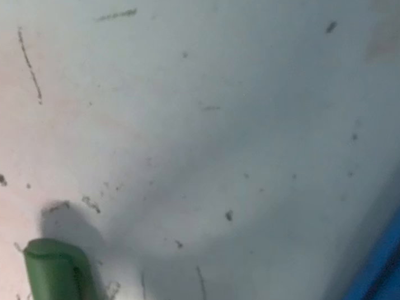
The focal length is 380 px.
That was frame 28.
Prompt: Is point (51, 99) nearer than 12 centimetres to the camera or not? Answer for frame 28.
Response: yes

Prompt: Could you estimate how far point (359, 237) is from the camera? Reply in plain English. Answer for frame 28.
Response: Point (359, 237) sits 10.2 centimetres from the camera.

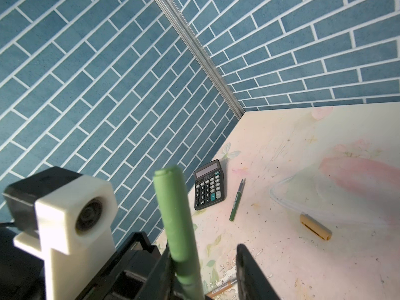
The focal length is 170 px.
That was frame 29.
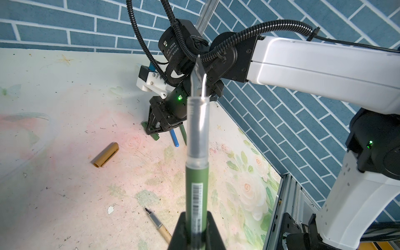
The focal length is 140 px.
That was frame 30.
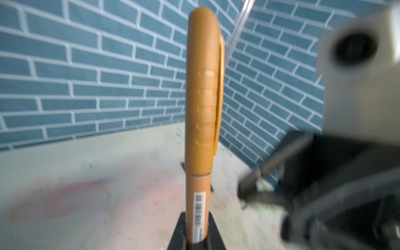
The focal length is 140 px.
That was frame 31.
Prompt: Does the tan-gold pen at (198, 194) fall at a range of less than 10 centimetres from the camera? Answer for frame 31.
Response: yes

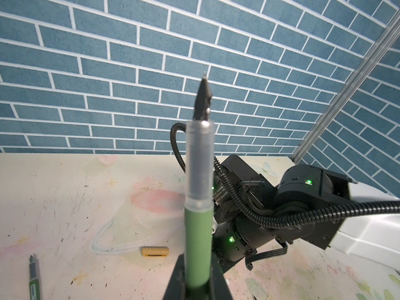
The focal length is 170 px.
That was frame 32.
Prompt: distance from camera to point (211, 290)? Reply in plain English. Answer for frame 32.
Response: Point (211, 290) sits 6.4 centimetres from the camera.

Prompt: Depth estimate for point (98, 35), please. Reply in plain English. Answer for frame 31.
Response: The estimated depth of point (98, 35) from the camera is 34.3 centimetres.

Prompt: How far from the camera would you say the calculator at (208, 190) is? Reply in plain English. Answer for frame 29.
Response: The calculator at (208, 190) is at a depth of 56.5 centimetres.

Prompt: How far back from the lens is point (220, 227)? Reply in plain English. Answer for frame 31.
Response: The estimated depth of point (220, 227) from the camera is 40.2 centimetres.

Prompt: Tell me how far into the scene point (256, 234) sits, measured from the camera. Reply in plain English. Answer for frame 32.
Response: In camera coordinates, point (256, 234) has a depth of 21.0 centimetres.

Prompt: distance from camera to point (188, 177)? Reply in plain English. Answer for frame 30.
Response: Along the camera's viewing axis, point (188, 177) is 6.6 centimetres out.

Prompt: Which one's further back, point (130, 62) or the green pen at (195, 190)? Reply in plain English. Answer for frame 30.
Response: Between point (130, 62) and the green pen at (195, 190), the one lying at greater depth is point (130, 62).

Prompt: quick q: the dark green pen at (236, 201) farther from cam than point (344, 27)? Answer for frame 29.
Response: yes

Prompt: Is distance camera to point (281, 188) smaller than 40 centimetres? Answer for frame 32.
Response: yes

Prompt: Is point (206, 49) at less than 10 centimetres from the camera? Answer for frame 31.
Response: yes

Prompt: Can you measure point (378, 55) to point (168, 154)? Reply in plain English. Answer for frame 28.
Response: The direct distance between point (378, 55) and point (168, 154) works out to 4.7 centimetres.

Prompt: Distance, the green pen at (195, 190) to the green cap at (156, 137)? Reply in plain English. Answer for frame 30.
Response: The Euclidean distance from the green pen at (195, 190) to the green cap at (156, 137) measures 31.6 centimetres.

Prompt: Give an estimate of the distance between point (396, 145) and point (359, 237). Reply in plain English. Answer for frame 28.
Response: The real-world distance between point (396, 145) and point (359, 237) is approximately 2.1 centimetres.

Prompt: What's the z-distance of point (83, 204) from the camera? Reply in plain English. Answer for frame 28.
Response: Relative to the camera, point (83, 204) sits at a depth of 9.7 centimetres.

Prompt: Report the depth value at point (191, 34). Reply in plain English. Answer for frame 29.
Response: The picture puts point (191, 34) at a depth of 62.4 centimetres.

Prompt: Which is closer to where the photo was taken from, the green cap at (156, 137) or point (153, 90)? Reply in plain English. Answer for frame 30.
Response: Depth-wise, of the green cap at (156, 137) and point (153, 90), the nearer is point (153, 90).

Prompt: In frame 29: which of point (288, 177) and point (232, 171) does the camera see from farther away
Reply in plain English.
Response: Of point (288, 177) and point (232, 171), the one farther from the camera is point (232, 171).

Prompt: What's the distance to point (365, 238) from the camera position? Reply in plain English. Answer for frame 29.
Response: The estimated depth of point (365, 238) from the camera is 26.3 centimetres.

